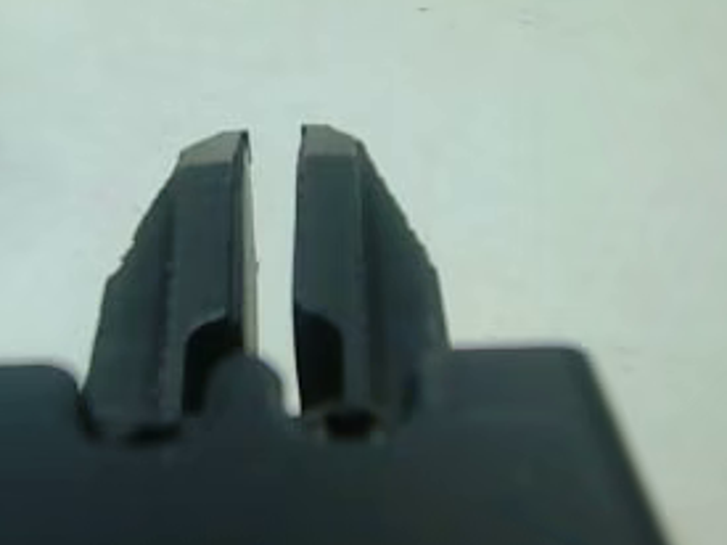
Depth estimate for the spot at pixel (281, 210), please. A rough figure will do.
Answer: It's 20 cm away.
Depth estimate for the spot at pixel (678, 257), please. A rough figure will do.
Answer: It's 21 cm away.
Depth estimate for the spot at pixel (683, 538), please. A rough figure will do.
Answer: It's 16 cm away.
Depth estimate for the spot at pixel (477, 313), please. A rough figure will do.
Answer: It's 19 cm away.
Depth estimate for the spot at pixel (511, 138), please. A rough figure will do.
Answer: It's 24 cm away.
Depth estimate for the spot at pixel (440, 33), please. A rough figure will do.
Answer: It's 28 cm away.
